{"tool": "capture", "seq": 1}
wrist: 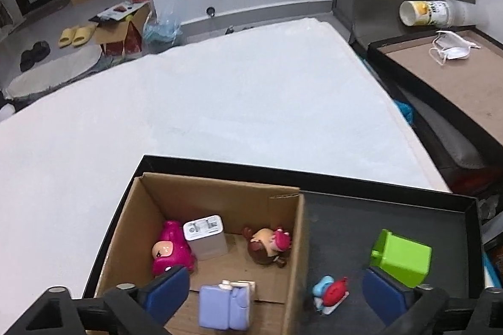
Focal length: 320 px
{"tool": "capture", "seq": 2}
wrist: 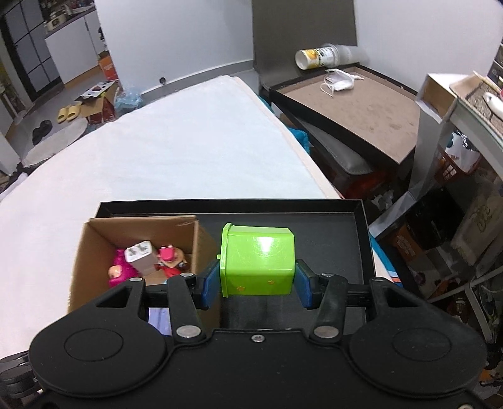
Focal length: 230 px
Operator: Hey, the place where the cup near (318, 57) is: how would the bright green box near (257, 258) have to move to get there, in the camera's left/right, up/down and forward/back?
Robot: 0.168 m right, then 0.449 m up, then 0.408 m forward
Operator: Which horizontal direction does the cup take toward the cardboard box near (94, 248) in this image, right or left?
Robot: left
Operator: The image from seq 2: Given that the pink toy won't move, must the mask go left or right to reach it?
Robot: left
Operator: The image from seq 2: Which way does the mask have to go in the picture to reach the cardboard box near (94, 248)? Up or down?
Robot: down
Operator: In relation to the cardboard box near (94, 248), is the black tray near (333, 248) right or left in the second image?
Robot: right
